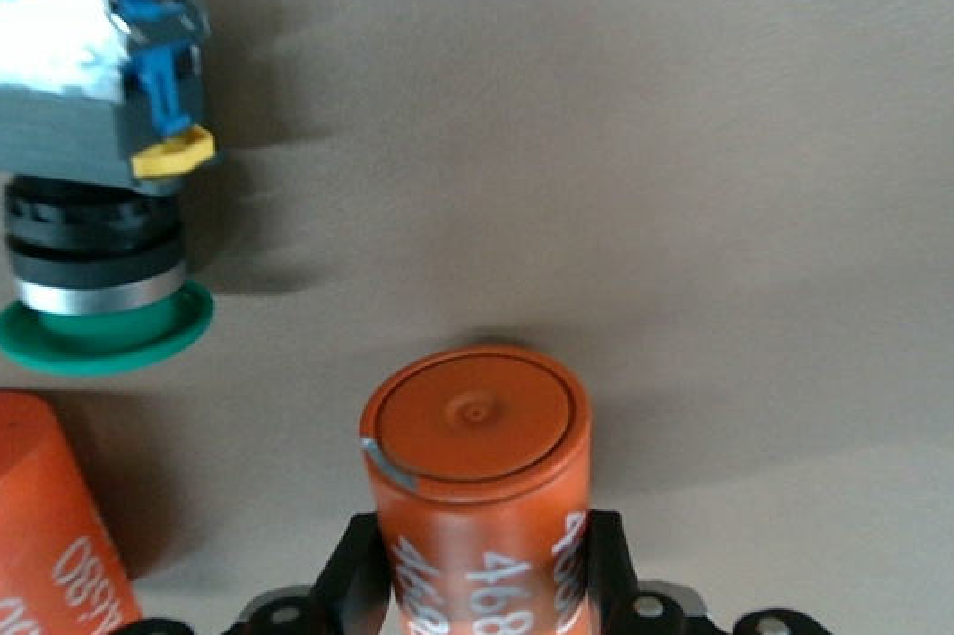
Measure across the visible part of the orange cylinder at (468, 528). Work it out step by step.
Actual size ≈ 4.0 cm
Edges: (381, 528), (585, 528)
Size in the image = 585 - 381 = 204 px
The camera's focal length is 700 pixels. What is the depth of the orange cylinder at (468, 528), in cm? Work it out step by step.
Distance = focal length * actual size / size in the image = 700 * 4.0 / 204 = 13.7 cm
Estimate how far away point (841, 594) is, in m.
0.201
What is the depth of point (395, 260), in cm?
15.2
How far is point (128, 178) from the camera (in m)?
0.115
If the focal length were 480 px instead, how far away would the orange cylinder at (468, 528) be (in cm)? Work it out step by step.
Distance = focal length * actual size / size in the image = 480 * 4.0 / 204 = 9.4 cm
